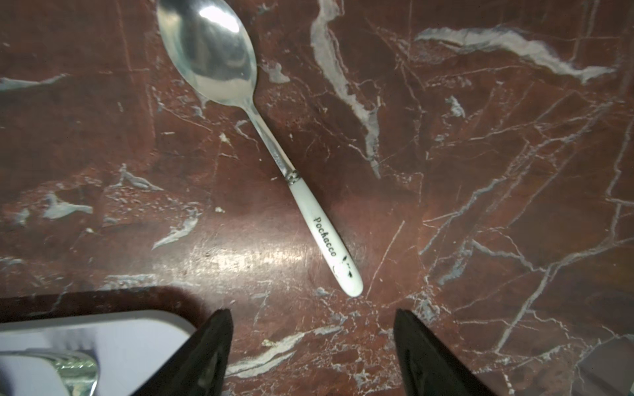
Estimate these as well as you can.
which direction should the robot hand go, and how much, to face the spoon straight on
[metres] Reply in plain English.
Approximately 0.050 m left and 0.103 m up.
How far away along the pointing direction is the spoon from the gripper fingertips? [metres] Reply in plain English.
The spoon is 0.056 m ahead.
